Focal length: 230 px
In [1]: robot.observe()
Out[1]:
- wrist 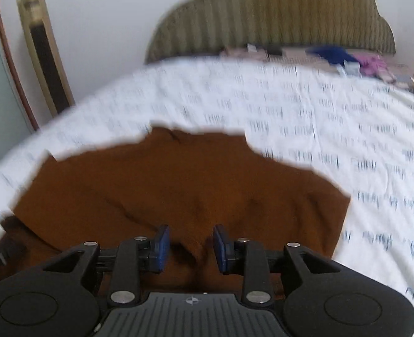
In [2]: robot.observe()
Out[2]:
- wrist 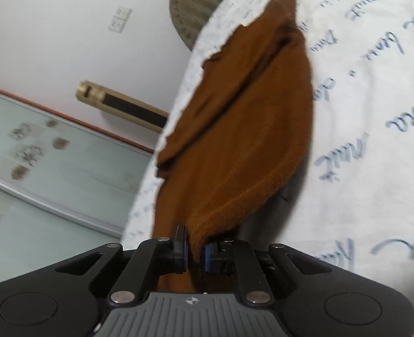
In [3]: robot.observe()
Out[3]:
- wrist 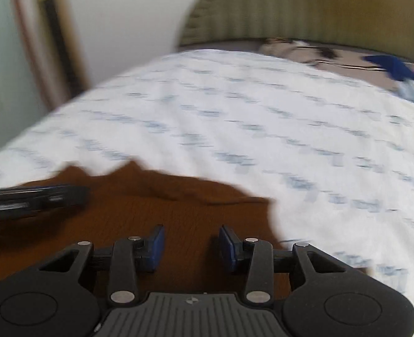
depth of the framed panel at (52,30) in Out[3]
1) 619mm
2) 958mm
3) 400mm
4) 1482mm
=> 1)
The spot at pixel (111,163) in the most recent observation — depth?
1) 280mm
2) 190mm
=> 1)
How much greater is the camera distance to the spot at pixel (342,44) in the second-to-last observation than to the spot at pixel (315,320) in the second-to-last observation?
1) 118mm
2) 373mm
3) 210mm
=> 1)
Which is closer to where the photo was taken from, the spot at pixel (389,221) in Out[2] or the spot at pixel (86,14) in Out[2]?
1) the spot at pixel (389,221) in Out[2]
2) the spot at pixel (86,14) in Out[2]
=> 1)
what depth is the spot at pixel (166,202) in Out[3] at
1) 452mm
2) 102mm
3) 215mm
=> 3)
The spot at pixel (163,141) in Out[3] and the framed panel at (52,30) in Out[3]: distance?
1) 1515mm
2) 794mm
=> 2)
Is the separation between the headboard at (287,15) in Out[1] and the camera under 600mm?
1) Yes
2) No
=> 2)
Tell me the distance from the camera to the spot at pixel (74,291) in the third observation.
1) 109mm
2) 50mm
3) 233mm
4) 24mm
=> 2)
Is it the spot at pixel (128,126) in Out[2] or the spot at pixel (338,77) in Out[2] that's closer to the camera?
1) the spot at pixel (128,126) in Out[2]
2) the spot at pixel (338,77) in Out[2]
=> 2)
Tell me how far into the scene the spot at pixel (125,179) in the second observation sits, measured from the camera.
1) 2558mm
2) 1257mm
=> 2)
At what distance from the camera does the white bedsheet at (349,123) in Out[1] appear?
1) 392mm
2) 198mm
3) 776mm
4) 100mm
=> 1)
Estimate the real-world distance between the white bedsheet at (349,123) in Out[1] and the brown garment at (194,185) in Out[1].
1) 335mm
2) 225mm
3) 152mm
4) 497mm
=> 1)
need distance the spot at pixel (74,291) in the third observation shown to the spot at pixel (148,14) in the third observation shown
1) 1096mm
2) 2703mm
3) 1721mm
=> 1)
